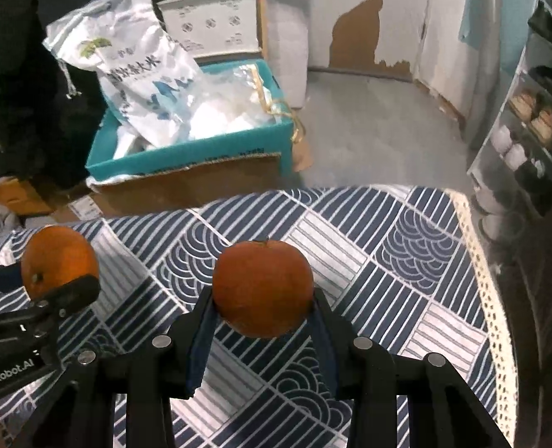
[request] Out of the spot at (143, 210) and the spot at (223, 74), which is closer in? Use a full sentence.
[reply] Of the spot at (143, 210) and the spot at (223, 74), the camera is closer to the spot at (223, 74).
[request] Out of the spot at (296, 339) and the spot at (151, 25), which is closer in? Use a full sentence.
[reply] Of the spot at (296, 339) and the spot at (151, 25), the camera is closer to the spot at (296, 339).
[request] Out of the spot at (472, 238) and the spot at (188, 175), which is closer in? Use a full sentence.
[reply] Of the spot at (472, 238) and the spot at (188, 175), the camera is closer to the spot at (472, 238).
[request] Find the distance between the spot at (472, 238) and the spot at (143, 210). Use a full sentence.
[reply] As the crow flies, the spot at (472, 238) to the spot at (143, 210) is 51.7 cm.
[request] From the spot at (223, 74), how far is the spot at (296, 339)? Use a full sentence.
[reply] From the spot at (223, 74) to the spot at (296, 339) it is 35.4 cm.
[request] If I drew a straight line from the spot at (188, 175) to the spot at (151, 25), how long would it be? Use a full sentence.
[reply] From the spot at (188, 175) to the spot at (151, 25) it is 32.4 cm.
